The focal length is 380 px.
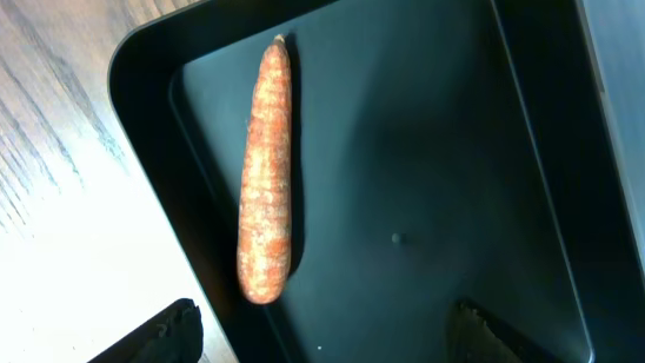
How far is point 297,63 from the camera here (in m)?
0.192

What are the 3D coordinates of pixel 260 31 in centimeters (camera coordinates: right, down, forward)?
(-3.1, -7.4, 18.8)

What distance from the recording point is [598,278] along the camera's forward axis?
0.665ft

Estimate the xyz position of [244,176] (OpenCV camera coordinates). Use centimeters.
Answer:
(-3.7, -0.3, 18.2)

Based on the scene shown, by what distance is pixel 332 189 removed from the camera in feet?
0.667

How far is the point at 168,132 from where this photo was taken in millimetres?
183

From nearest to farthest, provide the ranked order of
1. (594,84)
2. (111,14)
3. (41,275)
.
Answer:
1. (594,84)
2. (111,14)
3. (41,275)

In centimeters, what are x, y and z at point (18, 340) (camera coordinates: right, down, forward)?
(-17.3, 9.0, 21.3)

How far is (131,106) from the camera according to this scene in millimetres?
161

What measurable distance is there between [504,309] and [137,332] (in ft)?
0.682

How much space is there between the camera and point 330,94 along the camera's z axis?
0.195 metres

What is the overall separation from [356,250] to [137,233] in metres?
0.119

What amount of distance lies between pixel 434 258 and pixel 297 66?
0.416ft

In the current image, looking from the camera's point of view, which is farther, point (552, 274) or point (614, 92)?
point (552, 274)

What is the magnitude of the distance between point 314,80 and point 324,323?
0.439ft

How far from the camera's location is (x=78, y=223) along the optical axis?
20.3 centimetres

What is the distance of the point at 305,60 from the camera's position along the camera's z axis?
0.192 m

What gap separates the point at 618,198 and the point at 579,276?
0.198ft

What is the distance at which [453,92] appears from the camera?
19.7 centimetres

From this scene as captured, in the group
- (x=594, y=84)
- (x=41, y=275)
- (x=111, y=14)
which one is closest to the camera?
(x=594, y=84)

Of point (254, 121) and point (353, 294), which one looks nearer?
point (254, 121)

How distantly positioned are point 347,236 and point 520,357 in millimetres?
146
